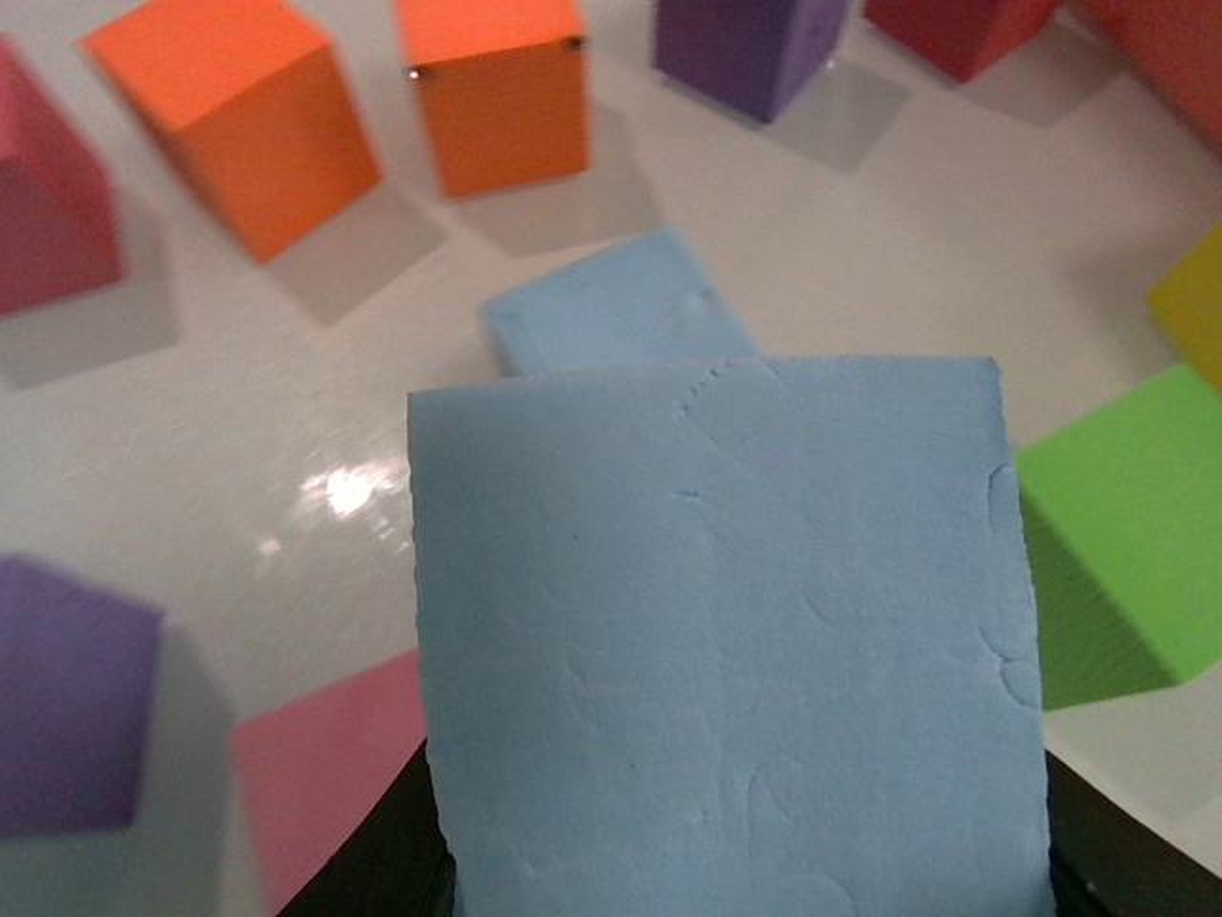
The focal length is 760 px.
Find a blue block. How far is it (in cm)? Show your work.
Position in the image: (728, 619)
Edge pixels: (423, 660), (1034, 631)
Apparent size = √((1034 - 423)² + (660 - 631)²) = 612 px
Actual size ≈ 5.5 cm
Depth = focal length × actual size / apparent size = 760 × 5.5 / 612 = 6.8 cm
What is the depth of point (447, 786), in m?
0.065
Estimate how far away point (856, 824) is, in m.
0.065
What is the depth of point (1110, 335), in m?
0.276
